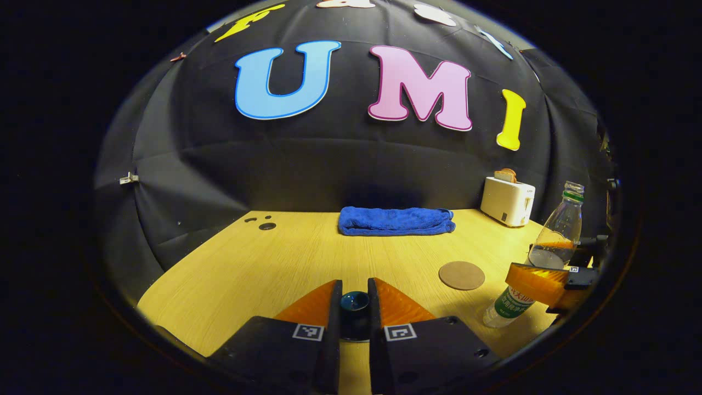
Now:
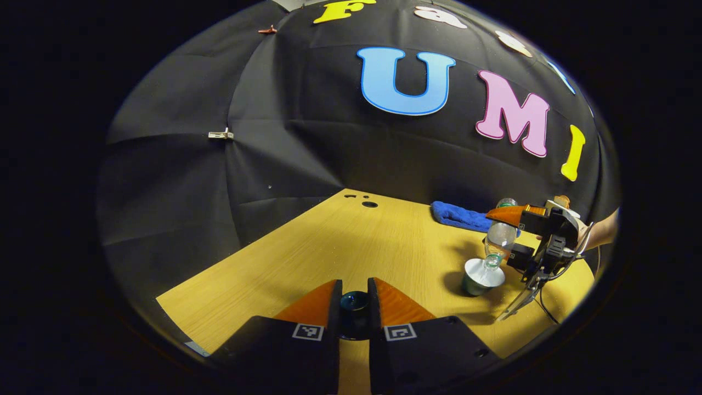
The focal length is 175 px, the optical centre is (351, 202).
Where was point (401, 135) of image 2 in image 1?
[282, 142]
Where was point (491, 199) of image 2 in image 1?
[411, 192]
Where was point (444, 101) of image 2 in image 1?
[324, 91]
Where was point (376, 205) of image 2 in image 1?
[274, 226]
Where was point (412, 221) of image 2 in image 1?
[308, 240]
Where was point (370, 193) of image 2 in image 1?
[276, 212]
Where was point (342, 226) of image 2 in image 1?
[225, 260]
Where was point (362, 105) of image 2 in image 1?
[239, 118]
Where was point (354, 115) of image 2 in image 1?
[233, 131]
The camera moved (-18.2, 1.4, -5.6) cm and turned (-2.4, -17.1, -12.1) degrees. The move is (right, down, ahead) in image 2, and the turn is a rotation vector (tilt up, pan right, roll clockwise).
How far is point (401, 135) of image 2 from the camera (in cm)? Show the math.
In image 1: (282, 142)
Lens distortion: too large to triangulate
Estimated depth ≈ 53.8 cm
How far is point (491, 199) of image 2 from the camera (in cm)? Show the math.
In image 1: (411, 192)
Lens distortion: too large to triangulate
Estimated depth ≈ 51.9 cm
